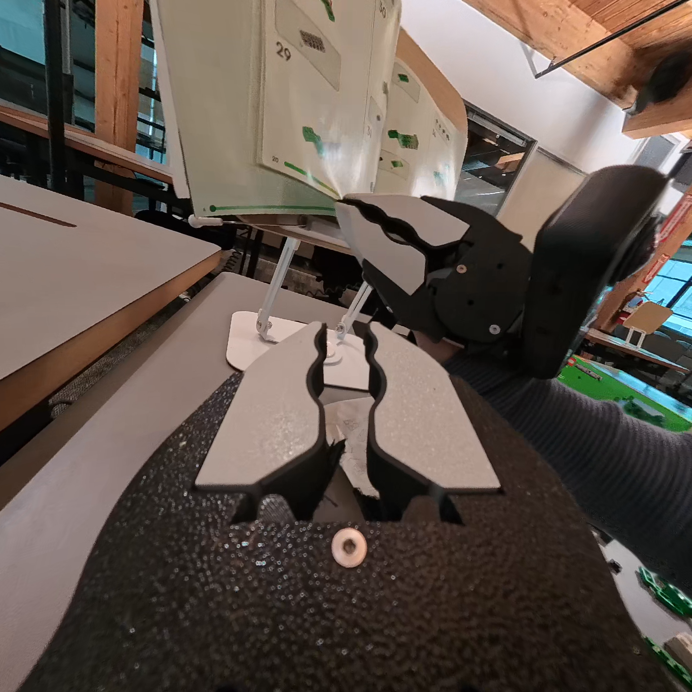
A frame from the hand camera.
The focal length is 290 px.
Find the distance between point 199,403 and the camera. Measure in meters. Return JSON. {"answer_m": 0.254}
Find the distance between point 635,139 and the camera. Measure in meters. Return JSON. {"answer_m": 3.562}
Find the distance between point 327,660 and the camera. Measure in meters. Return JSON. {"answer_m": 0.038}
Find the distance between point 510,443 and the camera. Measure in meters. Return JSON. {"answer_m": 0.073}
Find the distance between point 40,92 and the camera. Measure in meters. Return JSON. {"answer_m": 2.057}
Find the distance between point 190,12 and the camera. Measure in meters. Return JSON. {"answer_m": 0.202}
